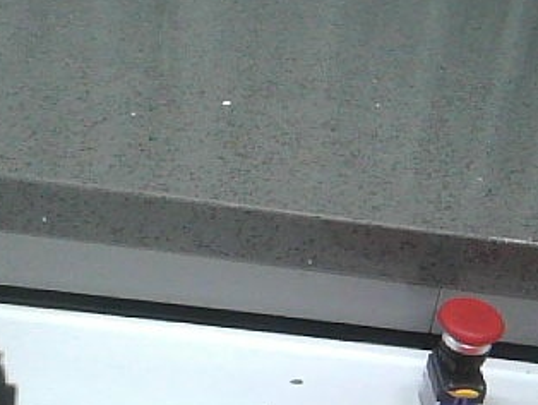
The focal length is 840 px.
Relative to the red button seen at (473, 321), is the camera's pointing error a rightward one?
no
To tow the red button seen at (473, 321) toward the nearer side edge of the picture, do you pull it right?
yes
